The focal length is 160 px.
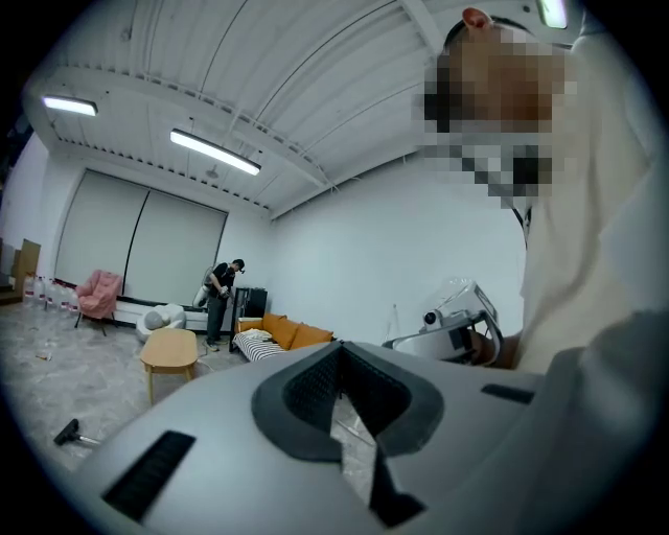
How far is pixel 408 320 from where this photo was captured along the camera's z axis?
1.294 meters

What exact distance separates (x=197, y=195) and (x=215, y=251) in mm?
1238

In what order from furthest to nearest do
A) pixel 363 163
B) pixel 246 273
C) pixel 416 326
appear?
pixel 246 273, pixel 363 163, pixel 416 326

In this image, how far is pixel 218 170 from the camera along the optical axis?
2.123 metres

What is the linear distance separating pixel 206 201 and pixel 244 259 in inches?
59.26

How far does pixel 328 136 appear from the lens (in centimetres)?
158.2

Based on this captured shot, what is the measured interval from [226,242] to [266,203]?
1233mm

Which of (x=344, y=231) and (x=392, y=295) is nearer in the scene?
(x=392, y=295)

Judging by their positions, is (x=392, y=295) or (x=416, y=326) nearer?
(x=416, y=326)

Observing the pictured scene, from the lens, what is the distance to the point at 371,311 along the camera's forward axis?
5.068 ft

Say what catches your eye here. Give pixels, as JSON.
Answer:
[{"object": "nozzle", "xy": [70, 433]}]

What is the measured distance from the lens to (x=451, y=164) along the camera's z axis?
4.056ft

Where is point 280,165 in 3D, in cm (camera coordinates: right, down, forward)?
(-86.8, -155.6, 210.3)

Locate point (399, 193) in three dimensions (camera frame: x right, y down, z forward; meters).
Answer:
(0.691, -0.811, 1.591)

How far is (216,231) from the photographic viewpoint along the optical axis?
2.861m

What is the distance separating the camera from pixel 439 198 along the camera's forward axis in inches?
50.79

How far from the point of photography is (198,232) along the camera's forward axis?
2578mm

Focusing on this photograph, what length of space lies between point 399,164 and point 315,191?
1.368 metres
